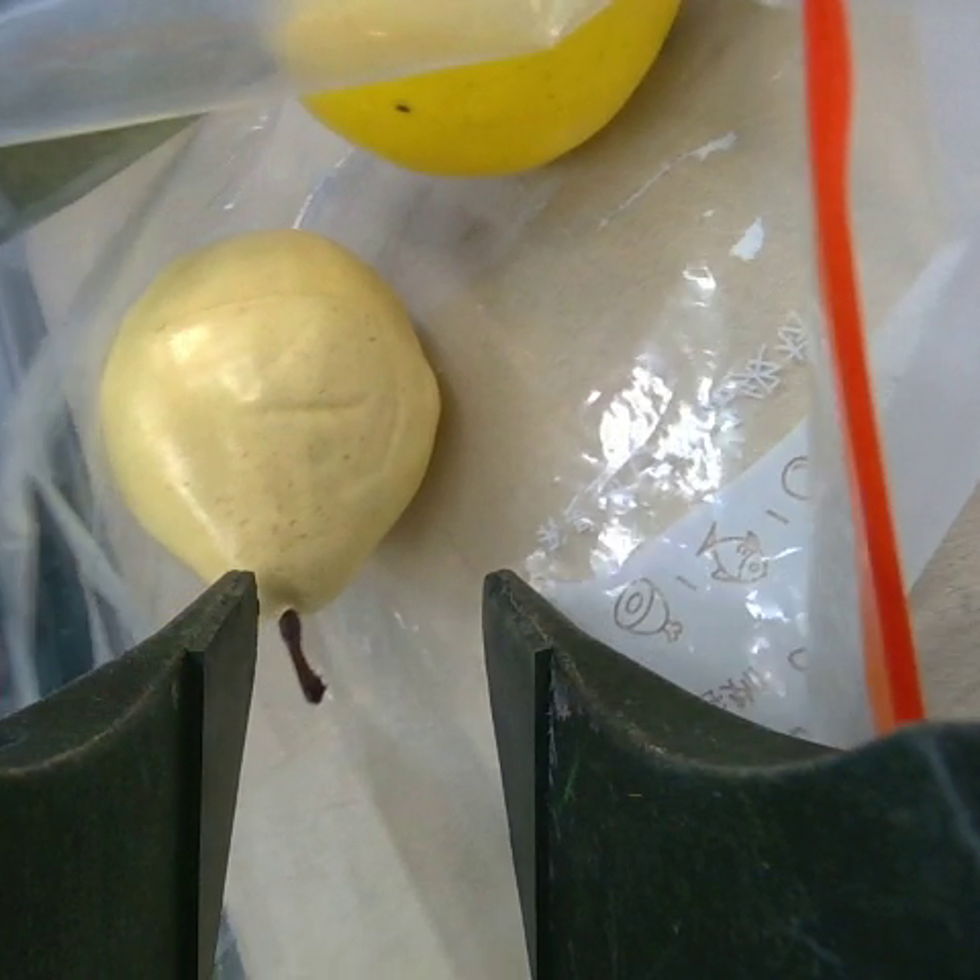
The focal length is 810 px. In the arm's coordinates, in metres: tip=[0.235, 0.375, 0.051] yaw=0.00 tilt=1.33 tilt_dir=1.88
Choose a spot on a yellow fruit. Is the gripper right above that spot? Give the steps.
Yellow fruit: pixel (484, 82)
Spot straight below the gripper: (510, 605)
Error right in the image ≈ 0.045 m (measured parallel to the ground, though from here the point appears left of the landing spot)
Error up in the image ≈ 0.077 m
Image right, in the arm's axes = (cos(yaw), sin(yaw)) = (cos(0.00), sin(0.00)) = (1.000, 0.000)
Image up, in the arm's axes = (-sin(yaw), cos(yaw)) = (0.000, 1.000)
Move = error right × image right + error up × image up = 0.045 × (1.000, 0.000) + 0.077 × (0.000, 1.000) = (0.045, 0.077) m
Target = tip + move = (0.235, 0.375) + (0.045, 0.077) = (0.280, 0.452) m
Distance to move = √(0.045² + 0.077²) = 0.089 m
Lined up (within 0.02 m)? 0.089 ≥ 0.02, so no
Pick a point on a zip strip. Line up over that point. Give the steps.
Zip strip: pixel (852, 368)
Spot straight below the gripper: (510, 605)
Error right in the image ≈ 0.075 m
Error up in the image ≈ 0.028 m
Image right, in the arm's axes = (cos(yaw), sin(yaw)) = (cos(0.00), sin(0.00)) = (1.000, 0.000)
Image up, in the arm's axes = (-sin(yaw), cos(yaw)) = (0.000, 1.000)
Move = error right × image right + error up × image up = 0.075 × (1.000, 0.000) + 0.028 × (0.000, 1.000) = (0.075, 0.028) m
Target = tip + move = (0.235, 0.375) + (0.075, 0.028) = (0.310, 0.403) m
Distance to move = √(0.075² + 0.028²) = 0.080 m
Lined up already (within 0.02 m)? 0.080 ≥ 0.02, so no
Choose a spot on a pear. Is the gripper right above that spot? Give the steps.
Pear: pixel (270, 419)
Spot straight below the gripper: (510, 605)
Error right in the image ≈ -0.010 m
Error up in the image ≈ 0.033 m
Image right, in the arm's axes = (cos(yaw), sin(yaw)) = (cos(0.00), sin(0.00)) = (1.000, 0.000)
Image up, in the arm's axes = (-sin(yaw), cos(yaw)) = (0.000, 1.000)
Move = error right × image right + error up × image up = -0.010 × (1.000, 0.000) + 0.033 × (0.000, 1.000) = (-0.010, 0.033) m
Target = tip + move = (0.235, 0.375) + (-0.010, 0.033) = (0.225, 0.408) m
Distance to move = √((-0.010)² + 0.033²) = 0.034 m
Lined up (within 0.02 m)? 0.034 ≥ 0.02, so no
